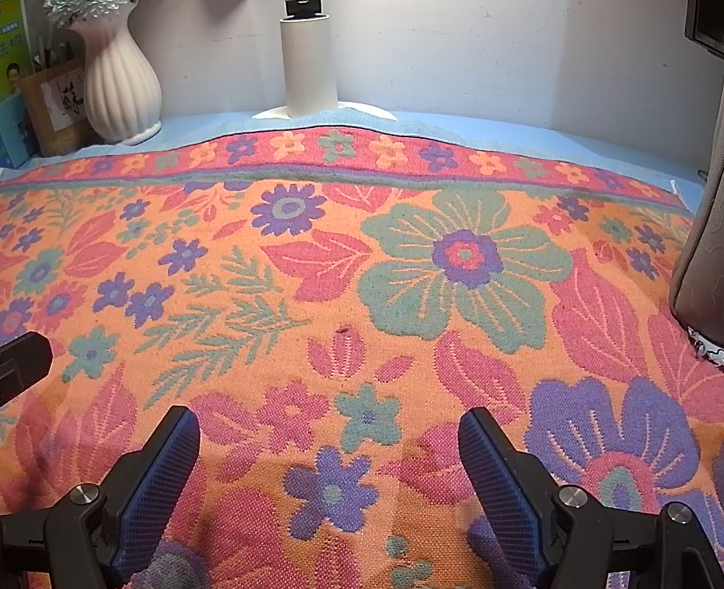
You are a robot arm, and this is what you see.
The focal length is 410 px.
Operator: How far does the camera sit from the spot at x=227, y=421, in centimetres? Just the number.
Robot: 14.9
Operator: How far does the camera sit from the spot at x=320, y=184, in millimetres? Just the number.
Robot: 275
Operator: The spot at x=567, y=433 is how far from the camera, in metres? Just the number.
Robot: 0.140
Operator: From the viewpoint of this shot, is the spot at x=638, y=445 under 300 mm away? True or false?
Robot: true
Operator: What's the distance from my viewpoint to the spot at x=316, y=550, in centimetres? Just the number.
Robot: 11.4
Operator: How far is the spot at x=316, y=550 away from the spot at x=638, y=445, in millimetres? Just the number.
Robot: 132
